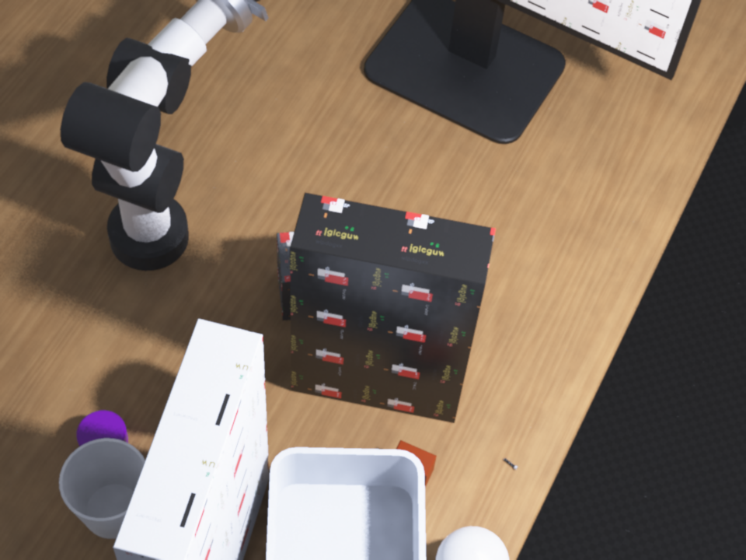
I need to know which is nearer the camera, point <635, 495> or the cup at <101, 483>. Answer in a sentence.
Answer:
The cup at <101, 483> sits closer.
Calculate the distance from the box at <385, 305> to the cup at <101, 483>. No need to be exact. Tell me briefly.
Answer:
About 0.4m.
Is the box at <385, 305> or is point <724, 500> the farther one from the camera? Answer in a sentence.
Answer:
It's point <724, 500>.
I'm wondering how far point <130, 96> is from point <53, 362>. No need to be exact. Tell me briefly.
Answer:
Roughly 0.3m in a straight line.
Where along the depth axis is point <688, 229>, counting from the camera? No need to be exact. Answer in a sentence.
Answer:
It's about 2.8m away.
